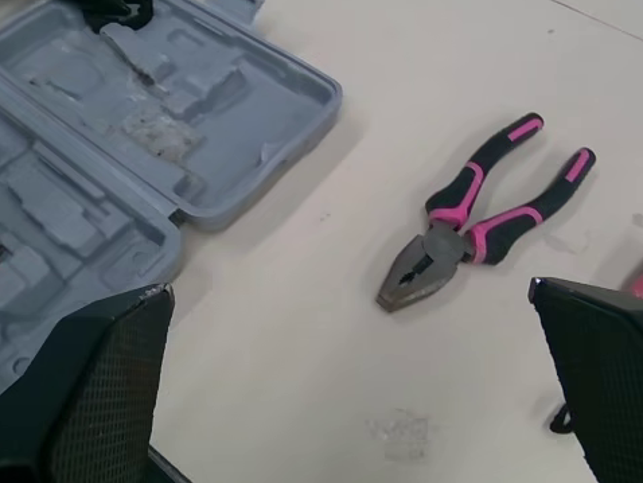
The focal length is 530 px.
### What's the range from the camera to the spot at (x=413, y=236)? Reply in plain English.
It's about 28.4cm away.

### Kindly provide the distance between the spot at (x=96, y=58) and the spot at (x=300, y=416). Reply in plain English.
~25.8cm

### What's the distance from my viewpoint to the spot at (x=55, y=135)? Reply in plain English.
28.7cm.

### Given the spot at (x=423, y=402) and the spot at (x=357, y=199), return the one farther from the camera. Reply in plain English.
The spot at (x=357, y=199), I'd say.

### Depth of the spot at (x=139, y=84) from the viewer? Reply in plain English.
The spot at (x=139, y=84) sits about 32.1cm away.

